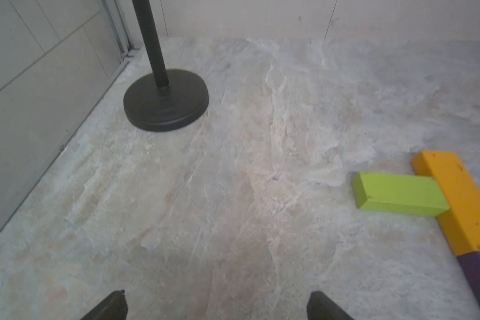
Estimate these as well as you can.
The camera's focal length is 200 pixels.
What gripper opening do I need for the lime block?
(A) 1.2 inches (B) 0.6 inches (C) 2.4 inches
A
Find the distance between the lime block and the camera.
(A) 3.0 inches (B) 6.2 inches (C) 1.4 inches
B
